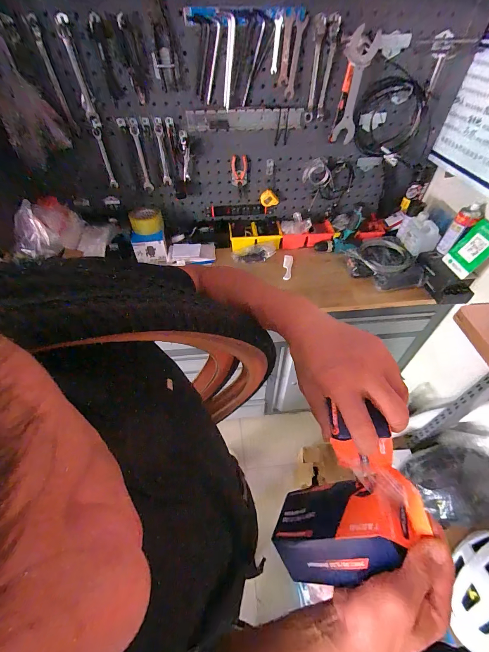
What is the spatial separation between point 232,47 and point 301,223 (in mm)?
569

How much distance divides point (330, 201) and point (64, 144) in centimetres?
95.8

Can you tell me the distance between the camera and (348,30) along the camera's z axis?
0.770 meters

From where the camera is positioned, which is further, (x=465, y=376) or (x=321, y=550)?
(x=465, y=376)

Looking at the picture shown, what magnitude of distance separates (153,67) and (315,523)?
1.123 meters

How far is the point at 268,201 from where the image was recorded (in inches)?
44.44

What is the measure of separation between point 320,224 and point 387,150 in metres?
0.329

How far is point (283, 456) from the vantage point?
1409 millimetres

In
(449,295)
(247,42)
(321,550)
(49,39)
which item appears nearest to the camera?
(321,550)

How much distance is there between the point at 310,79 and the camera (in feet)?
2.840

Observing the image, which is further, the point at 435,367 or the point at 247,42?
the point at 435,367

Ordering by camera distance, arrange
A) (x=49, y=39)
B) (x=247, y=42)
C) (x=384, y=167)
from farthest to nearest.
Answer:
(x=384, y=167), (x=247, y=42), (x=49, y=39)

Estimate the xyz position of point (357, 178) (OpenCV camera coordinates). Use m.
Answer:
(0.438, -0.570, 1.115)

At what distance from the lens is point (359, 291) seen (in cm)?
105.5

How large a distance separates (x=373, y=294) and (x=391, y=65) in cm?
67.6

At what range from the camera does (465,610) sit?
72.8 cm

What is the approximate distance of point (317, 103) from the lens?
2.969ft

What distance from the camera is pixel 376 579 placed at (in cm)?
28.0

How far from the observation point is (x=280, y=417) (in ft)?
5.093

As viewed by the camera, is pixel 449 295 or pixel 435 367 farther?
pixel 435 367

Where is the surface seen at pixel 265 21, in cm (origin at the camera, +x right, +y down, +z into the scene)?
(5.5, -79.8, 75.7)

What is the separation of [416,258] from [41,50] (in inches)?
50.62

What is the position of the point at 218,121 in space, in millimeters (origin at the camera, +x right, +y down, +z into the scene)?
(-83, -661, 932)
